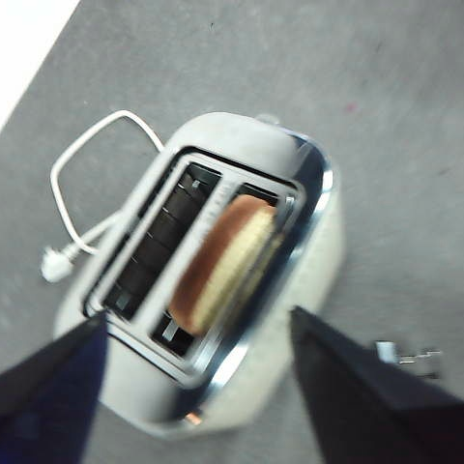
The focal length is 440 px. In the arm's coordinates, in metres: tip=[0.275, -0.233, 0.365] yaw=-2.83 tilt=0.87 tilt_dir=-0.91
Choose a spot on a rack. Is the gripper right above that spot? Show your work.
Rack: at (410, 357)
Spot straight below the gripper: (338, 403)
Error right in the picture ≈ 0.073 m
Error up in the picture ≈ 0.040 m
Picture right, in the arm's axes = (cos(yaw), sin(yaw)) = (cos(-2.83), sin(-2.83)) = (-0.952, -0.307)
Picture up, in the arm's axes = (-sin(yaw), cos(yaw)) = (0.307, -0.952)
Move = error right × picture right + error up × picture up = 0.073 × (-0.952, -0.307) + 0.040 × (0.307, -0.952) = (-0.057, -0.060) m
New position = tip + move = (0.275, -0.233) + (-0.057, -0.060) = (0.218, -0.293) m
Length of the move = √((-0.057)² + (-0.060)²) = 0.083 m
Lined up (within 0.02 m)? 0.083 ≥ 0.02, so no
